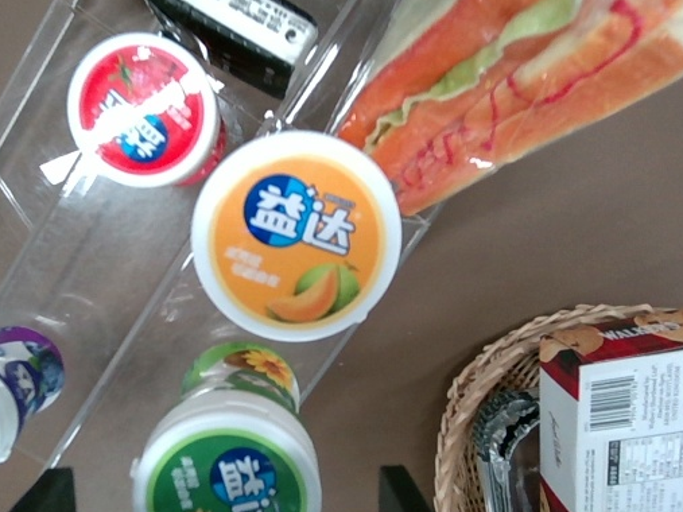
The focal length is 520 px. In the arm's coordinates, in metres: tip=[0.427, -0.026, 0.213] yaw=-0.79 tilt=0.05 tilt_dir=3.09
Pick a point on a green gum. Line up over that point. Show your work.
Green gum: pixel (229, 500)
Where the gripper would land: (231, 471)
Gap right in the picture ≈ 0.000 m
Gap up in the picture ≈ -0.004 m
Picture right, in the arm's axes = (cos(yaw), sin(yaw)) = (cos(-0.79), sin(-0.79)) = (0.704, -0.710)
Picture up, in the arm's axes = (-sin(yaw), cos(yaw)) = (0.710, 0.704)
Move = gap right × picture right + gap up × picture up = 0.000 × (0.704, -0.710) + (-0.004) × (0.710, 0.704) = (-0.003, -0.003) m
New position = tip + move = (0.427, -0.026) + (-0.003, -0.003) = (0.424, -0.029) m
Length of the move = √((-0.003)² + (-0.003)²) = 0.004 m
Lined up before moving (within 0.02 m)? 0.004 < 0.02, so yes
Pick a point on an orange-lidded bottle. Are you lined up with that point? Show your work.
Orange-lidded bottle: pixel (295, 227)
Where the gripper would land: (231, 471)
Gap right in the picture ≈ 0.019 m
Gap up in the picture ≈ 0.073 m
Picture right, in the arm's axes = (cos(yaw), sin(yaw)) = (cos(-0.79), sin(-0.79)) = (0.704, -0.710)
Picture up, in the arm's axes = (-sin(yaw), cos(yaw)) = (0.710, 0.704)
Move = gap right × picture right + gap up × picture up = 0.019 × (0.704, -0.710) + 0.073 × (0.710, 0.704) = (0.065, 0.038) m
New position = tip + move = (0.427, -0.026) + (0.065, 0.038) = (0.492, 0.012) m
Length of the move = √(0.065² + 0.038²) = 0.075 m
Lined up (within 0.02 m)? 0.075 ≥ 0.02, so no
